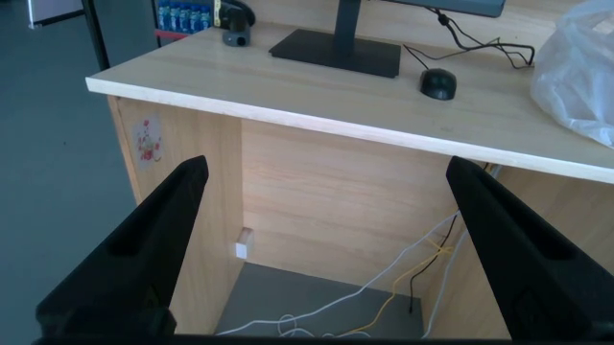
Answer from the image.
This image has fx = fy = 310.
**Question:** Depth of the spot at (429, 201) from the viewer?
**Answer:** about 35.7 in

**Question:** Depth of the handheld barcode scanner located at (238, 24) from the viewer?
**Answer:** about 21.8 in

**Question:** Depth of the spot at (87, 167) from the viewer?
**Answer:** about 62.4 in

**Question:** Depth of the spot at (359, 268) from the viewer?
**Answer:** about 45.3 in

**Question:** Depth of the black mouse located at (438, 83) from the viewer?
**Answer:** about 17.6 in

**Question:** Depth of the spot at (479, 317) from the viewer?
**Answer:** about 30.6 in

